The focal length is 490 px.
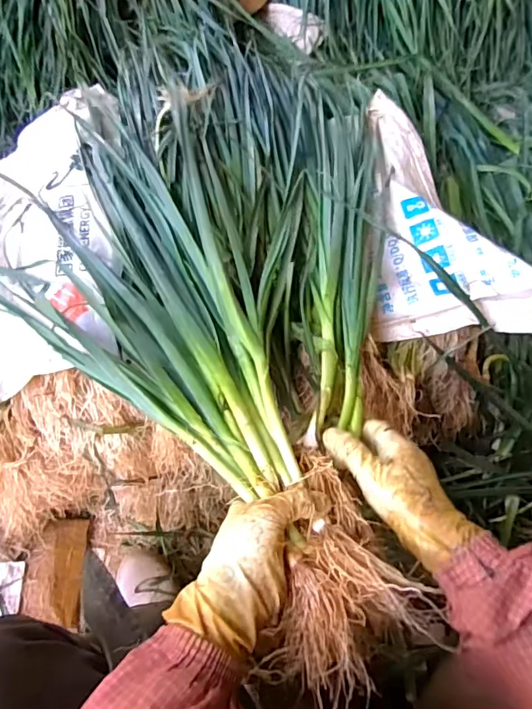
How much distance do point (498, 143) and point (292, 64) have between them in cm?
39.9

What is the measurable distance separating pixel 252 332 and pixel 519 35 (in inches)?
42.39

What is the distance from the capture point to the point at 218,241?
59.7cm

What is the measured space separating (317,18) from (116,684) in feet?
4.058

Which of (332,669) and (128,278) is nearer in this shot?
(332,669)

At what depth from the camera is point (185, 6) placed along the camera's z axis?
99.1 cm

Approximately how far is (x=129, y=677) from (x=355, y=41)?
4.002 ft

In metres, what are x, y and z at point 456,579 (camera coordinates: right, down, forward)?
(0.133, 0.159, 0.344)

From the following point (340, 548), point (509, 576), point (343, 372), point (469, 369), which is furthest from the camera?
point (469, 369)

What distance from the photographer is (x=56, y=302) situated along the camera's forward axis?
0.575 meters

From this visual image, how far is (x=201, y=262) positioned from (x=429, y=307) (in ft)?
0.923

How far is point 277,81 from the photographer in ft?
2.734

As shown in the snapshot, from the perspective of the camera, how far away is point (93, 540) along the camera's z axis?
2.327 ft

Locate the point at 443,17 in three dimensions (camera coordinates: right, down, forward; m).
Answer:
(0.371, -0.709, 1.079)

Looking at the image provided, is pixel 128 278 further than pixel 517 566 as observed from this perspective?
Yes

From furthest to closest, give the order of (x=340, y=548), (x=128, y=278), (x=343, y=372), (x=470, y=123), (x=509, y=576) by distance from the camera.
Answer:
1. (x=470, y=123)
2. (x=128, y=278)
3. (x=343, y=372)
4. (x=340, y=548)
5. (x=509, y=576)

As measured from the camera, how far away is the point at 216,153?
26.41 inches

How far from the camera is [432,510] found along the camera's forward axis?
1.195ft

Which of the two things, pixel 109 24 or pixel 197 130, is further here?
pixel 109 24

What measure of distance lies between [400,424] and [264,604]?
29.2cm

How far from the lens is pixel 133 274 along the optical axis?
590mm

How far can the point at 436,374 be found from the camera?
638 millimetres

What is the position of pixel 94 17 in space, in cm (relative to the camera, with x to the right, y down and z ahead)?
(-33.0, -64.1, 93.8)
